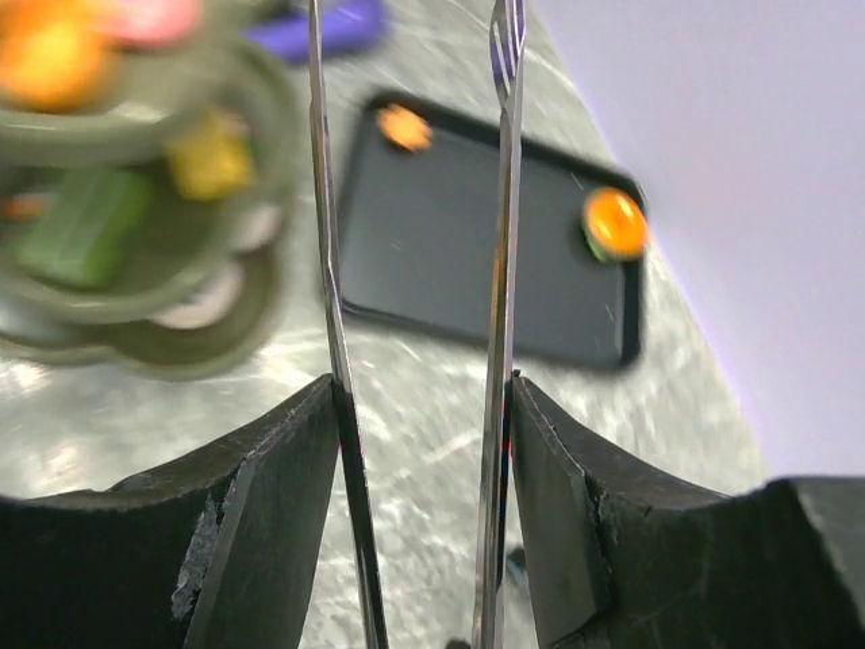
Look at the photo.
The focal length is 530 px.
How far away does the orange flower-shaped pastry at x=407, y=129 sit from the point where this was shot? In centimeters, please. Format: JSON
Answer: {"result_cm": 53.4}
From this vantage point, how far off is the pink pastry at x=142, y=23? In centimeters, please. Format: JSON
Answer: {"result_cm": 20.7}
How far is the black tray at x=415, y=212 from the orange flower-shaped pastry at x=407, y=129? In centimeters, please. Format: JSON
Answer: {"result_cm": 8.6}
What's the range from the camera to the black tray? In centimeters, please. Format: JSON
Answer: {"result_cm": 53.0}
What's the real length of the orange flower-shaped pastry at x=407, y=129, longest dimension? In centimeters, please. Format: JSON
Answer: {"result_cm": 5.9}
